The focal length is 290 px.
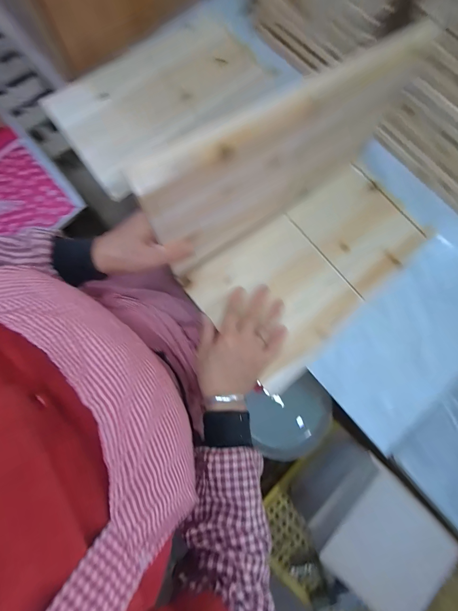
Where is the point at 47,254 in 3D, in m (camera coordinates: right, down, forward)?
(-0.195, -0.054, 0.310)

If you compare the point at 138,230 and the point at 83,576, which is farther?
the point at 138,230

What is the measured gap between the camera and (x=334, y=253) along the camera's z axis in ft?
1.48

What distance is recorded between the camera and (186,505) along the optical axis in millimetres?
229

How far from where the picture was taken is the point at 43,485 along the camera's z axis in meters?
0.15

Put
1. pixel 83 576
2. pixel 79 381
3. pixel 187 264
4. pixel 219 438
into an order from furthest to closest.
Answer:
pixel 187 264
pixel 219 438
pixel 79 381
pixel 83 576

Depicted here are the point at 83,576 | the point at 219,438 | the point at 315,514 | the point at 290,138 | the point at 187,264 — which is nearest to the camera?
the point at 83,576

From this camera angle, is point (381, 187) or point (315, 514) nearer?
point (381, 187)

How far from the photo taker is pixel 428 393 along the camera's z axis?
1.423ft

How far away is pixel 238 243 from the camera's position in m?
0.46

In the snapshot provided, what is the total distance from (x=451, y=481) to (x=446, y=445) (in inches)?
1.94

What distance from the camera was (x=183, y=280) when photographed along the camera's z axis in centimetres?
44.6

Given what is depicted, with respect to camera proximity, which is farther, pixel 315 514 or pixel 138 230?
pixel 315 514

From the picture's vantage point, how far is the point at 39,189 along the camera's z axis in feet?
2.63

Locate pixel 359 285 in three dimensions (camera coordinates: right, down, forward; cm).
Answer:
(20.2, -3.1, 44.7)

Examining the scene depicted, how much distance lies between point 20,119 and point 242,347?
150.8 centimetres

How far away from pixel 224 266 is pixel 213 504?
313 mm

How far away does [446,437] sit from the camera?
421mm

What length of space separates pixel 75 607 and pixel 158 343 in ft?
1.23

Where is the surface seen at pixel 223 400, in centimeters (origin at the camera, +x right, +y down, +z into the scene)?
(-0.7, 11.9, 36.1)

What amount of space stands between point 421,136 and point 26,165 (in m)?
0.95

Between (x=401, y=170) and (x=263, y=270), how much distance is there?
0.972 ft

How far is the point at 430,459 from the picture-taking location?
0.42 m
